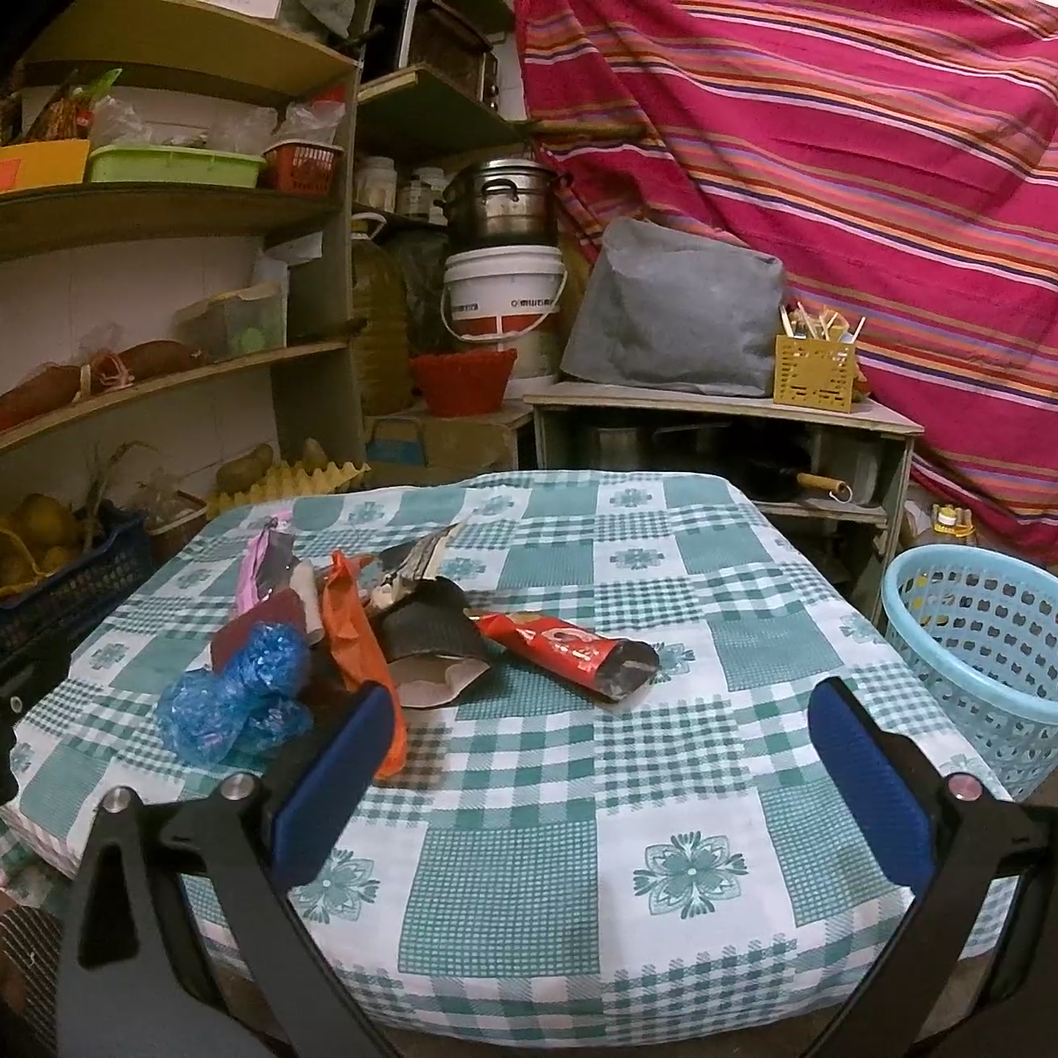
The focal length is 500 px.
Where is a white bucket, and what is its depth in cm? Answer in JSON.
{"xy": [500, 291], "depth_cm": 104.0}
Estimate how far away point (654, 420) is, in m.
1.076
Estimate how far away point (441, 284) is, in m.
1.163
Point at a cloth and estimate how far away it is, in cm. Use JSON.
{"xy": [871, 177], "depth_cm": 88.8}
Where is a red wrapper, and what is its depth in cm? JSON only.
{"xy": [608, 666], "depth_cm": 25.8}
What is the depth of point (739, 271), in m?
0.852
